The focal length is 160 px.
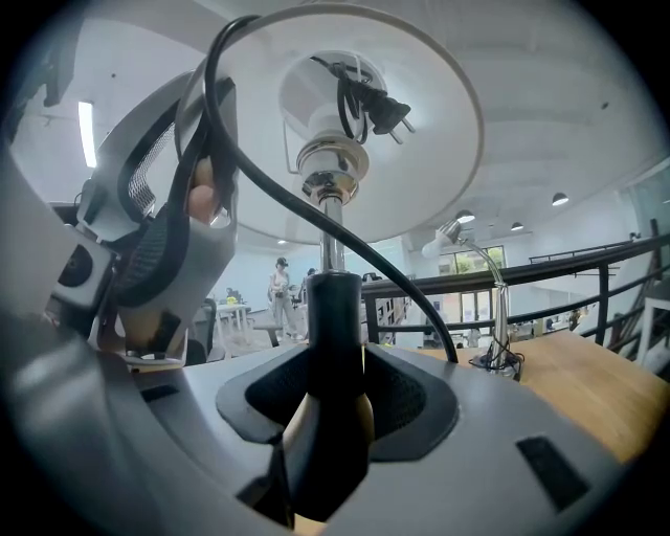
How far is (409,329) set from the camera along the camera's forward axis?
0.73 metres

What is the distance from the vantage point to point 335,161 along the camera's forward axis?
0.10 metres

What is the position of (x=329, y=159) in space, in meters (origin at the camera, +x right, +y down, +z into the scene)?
(-0.005, -0.078, 0.101)

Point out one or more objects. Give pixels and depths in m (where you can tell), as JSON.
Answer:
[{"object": "plug", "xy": [382, 106]}, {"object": "polished chrome collar", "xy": [331, 169], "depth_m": 0.100}, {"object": "glossy black cord", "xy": [400, 275]}]

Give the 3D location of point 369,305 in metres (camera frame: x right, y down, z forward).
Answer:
(0.180, 0.204, 0.834)

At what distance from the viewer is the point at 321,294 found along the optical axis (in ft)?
0.29

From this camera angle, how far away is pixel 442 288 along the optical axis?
636mm

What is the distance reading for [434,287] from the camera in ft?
2.13

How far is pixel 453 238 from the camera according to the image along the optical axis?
0.34 meters

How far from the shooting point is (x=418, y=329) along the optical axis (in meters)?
0.71

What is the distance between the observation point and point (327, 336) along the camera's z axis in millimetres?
87
